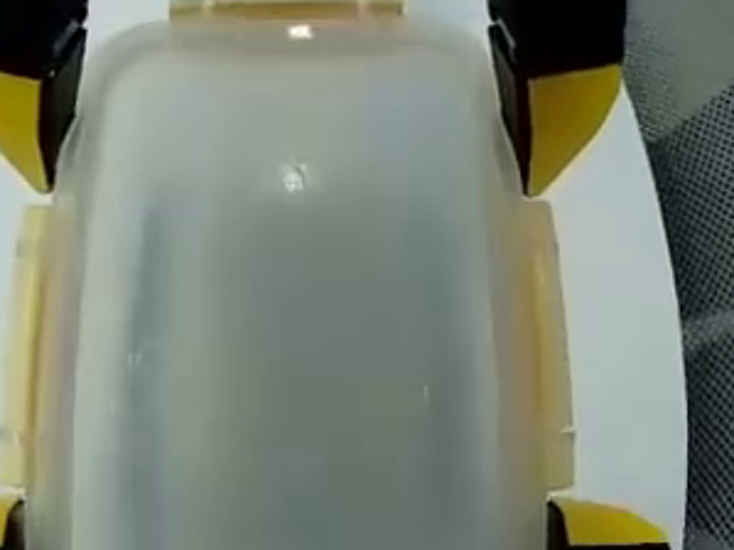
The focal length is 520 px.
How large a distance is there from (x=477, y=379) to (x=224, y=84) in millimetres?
125

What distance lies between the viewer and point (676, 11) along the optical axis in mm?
230

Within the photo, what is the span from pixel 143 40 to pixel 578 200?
17.8cm

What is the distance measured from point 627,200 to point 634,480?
114 mm

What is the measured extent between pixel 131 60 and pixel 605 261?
194 mm

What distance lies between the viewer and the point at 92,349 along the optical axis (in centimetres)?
13.7

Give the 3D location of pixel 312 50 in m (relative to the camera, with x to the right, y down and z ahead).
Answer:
(-0.018, -0.079, 0.170)

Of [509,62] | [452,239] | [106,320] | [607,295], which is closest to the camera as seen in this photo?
[509,62]

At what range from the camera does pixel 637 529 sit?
89 millimetres

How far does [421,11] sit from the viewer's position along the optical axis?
8.66 inches

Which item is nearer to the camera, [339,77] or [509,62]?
[509,62]

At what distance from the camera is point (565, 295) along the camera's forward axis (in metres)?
0.186

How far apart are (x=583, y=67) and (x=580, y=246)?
0.118m

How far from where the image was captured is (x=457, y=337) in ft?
0.509

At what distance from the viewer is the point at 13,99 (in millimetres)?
83

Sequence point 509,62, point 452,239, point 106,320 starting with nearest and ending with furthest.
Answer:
point 509,62 → point 106,320 → point 452,239

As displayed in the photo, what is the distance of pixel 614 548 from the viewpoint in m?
0.083

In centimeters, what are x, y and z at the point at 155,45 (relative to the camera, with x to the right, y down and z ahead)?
(-7.3, -8.2, 16.0)

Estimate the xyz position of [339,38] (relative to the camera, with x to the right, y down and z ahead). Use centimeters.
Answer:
(-0.8, -8.4, 17.1)

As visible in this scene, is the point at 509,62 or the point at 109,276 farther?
the point at 109,276

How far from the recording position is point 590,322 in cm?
18.4
